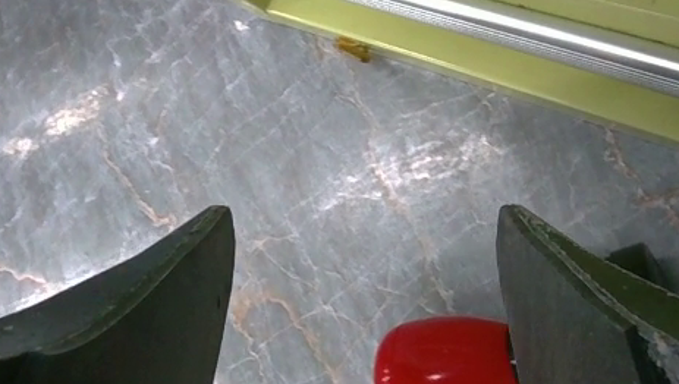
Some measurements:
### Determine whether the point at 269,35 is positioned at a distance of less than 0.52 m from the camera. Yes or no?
Yes

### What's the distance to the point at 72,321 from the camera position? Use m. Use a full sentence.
The distance from the camera to the point at 72,321 is 0.08 m.

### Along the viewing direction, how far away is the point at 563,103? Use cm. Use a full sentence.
The point at 563,103 sits 17 cm from the camera.

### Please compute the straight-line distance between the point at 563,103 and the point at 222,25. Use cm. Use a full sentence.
Going straight from the point at 563,103 to the point at 222,25 covers 14 cm.

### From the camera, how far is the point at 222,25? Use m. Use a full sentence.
The depth of the point at 222,25 is 0.25 m.

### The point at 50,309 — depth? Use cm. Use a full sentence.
From the viewpoint of this photo, the point at 50,309 is 9 cm away.

